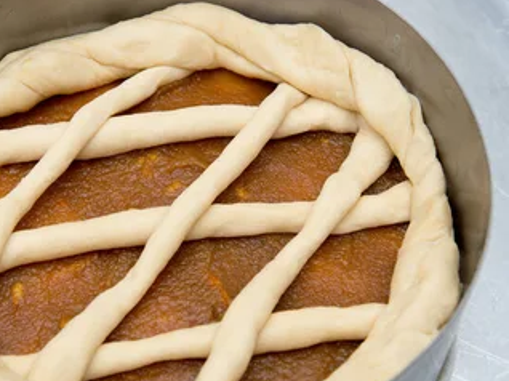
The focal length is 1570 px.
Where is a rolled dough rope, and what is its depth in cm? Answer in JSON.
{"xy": [202, 229], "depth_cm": 60.4}
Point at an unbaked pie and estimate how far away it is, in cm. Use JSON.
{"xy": [180, 226], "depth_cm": 59.4}
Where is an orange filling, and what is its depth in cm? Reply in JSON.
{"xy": [192, 266], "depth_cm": 60.1}
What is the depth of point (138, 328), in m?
0.585
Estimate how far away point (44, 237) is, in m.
0.592
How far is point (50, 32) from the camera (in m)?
0.665
